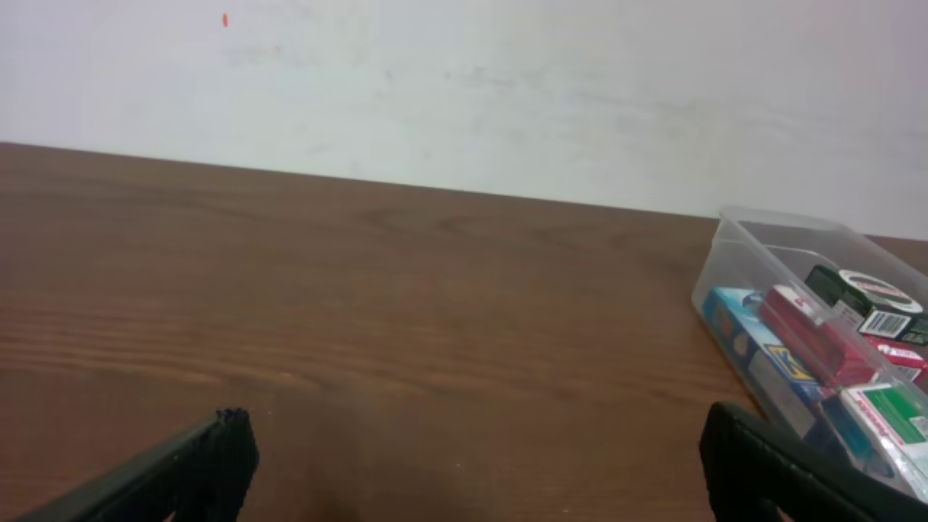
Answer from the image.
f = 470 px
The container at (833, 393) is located 0.313 meters from the end effector's fingertips.
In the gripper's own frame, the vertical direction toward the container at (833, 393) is down.
